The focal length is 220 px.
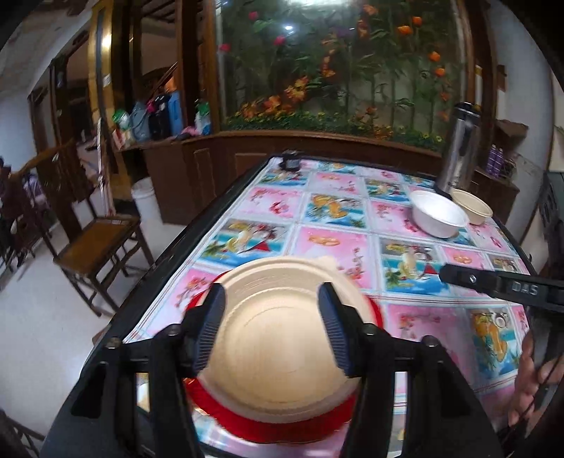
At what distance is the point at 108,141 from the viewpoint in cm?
150.6

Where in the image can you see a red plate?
[268, 427]

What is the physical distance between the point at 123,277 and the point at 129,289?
149 millimetres

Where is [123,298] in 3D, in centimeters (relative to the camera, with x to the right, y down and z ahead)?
(-93.3, 42.9, 110.0)

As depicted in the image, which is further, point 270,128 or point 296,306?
point 270,128

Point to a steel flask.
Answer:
(458, 148)

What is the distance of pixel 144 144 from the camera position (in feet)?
4.566

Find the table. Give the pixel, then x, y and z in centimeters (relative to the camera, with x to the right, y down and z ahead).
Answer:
(169, 268), at (-16.2, 5.9, 31.8)

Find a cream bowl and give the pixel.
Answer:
[472,208]

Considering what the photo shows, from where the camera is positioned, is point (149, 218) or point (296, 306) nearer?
point (296, 306)

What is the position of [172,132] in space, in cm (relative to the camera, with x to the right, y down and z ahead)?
(-78.0, -77.5, 146.4)

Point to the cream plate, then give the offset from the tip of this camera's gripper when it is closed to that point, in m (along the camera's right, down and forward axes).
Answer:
[275,324], offset (0.004, 0.052, 0.058)

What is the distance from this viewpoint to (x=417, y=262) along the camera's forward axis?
1.015 ft

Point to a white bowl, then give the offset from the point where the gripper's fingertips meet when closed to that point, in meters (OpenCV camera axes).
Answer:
(439, 213), offset (0.393, -0.076, 0.264)

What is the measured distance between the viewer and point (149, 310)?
24.8cm

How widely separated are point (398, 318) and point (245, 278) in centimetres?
20.4

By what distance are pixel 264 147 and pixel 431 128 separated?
1.208 m

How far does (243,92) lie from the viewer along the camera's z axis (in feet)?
4.186

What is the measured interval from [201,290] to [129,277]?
133.3 centimetres

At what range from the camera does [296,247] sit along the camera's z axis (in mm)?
357

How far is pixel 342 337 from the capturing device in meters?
0.074

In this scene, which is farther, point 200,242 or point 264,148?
point 264,148

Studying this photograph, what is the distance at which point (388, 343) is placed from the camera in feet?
0.212
